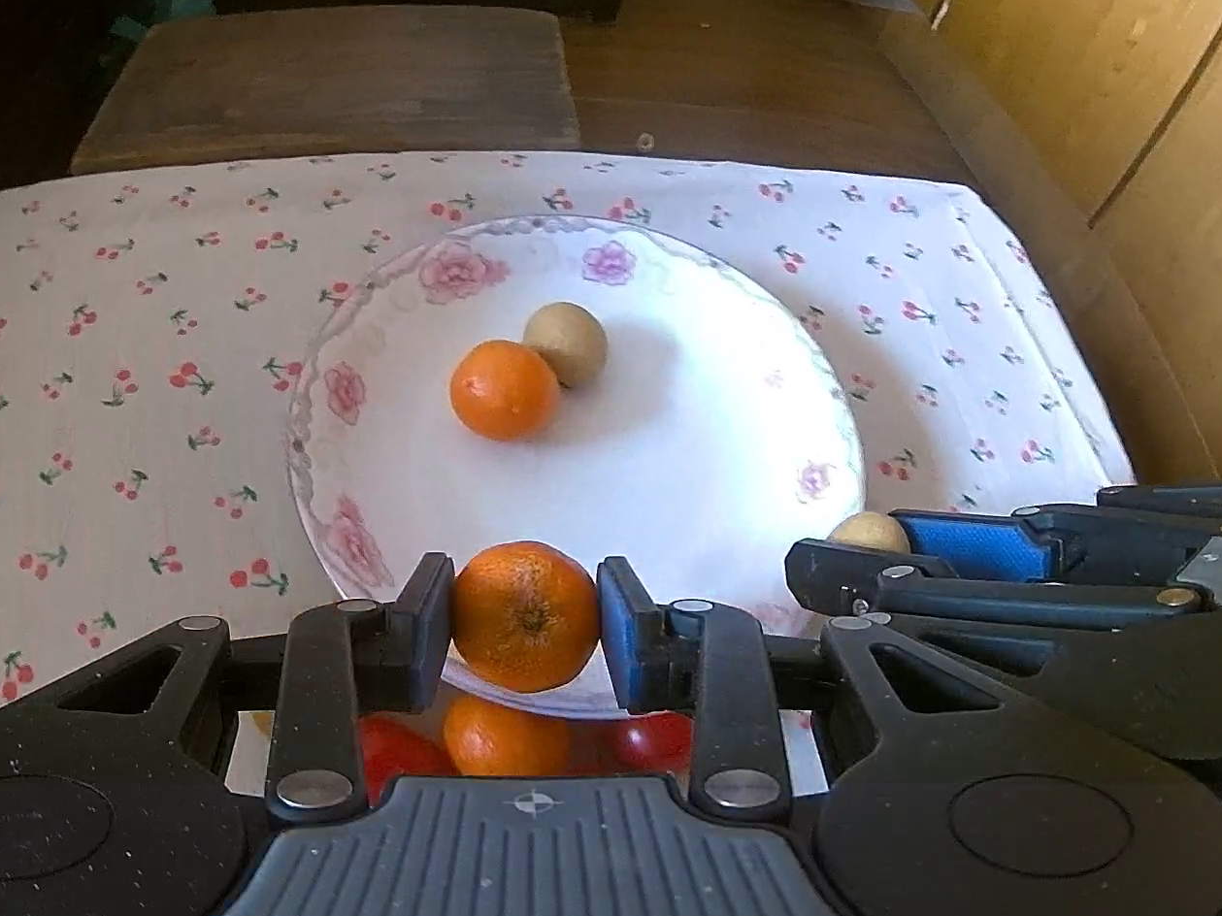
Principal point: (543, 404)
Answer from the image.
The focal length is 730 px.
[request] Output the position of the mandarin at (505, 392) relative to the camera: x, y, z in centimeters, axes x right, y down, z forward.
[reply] -0.9, -0.5, 23.0
